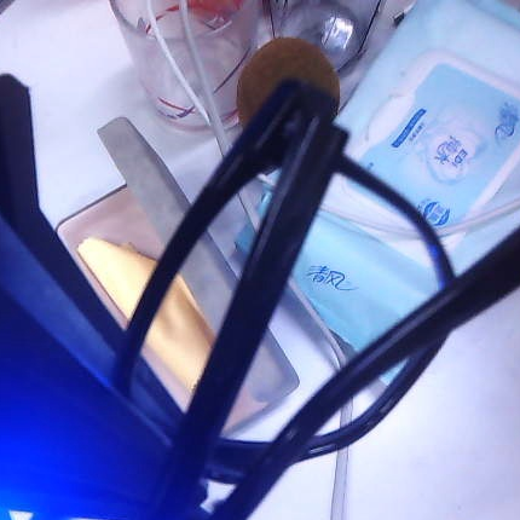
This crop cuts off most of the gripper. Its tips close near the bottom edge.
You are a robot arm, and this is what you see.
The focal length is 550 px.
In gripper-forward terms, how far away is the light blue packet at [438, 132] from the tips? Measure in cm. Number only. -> 23
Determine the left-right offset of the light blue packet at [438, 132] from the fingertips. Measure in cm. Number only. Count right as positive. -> 13
